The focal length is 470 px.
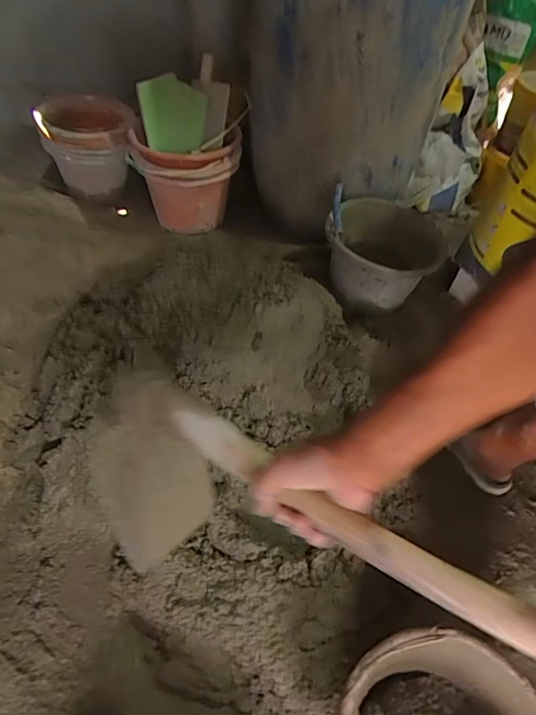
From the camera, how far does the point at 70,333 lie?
94.6cm

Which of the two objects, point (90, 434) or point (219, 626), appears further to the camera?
point (90, 434)

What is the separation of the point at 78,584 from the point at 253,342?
520mm

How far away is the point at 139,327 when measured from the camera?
2.942 feet

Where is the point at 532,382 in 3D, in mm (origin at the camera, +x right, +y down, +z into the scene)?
(194, 18, 341)

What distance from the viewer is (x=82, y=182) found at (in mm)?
1297

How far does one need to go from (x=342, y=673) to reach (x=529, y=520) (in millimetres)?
464

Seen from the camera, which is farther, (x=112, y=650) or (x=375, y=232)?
(x=375, y=232)

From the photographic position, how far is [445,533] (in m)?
0.982

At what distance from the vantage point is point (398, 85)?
41.11 inches

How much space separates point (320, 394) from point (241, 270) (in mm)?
348

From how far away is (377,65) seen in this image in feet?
3.278

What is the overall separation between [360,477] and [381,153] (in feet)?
3.282

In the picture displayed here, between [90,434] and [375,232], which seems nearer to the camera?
[90,434]

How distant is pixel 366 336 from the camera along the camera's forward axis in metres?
0.995

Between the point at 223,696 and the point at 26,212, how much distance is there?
44.81 inches

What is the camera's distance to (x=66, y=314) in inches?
39.81

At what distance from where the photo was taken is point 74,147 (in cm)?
119.4

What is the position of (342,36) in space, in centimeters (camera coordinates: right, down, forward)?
(15.5, -66.6, 96.5)

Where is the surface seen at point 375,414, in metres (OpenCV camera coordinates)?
(0.088, 0.047, 0.380)

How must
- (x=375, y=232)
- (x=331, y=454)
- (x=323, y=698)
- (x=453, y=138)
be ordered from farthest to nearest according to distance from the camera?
(x=453, y=138) > (x=375, y=232) > (x=323, y=698) > (x=331, y=454)

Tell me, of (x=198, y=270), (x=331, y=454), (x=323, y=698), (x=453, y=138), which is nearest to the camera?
(x=331, y=454)

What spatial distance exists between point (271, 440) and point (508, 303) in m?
0.608
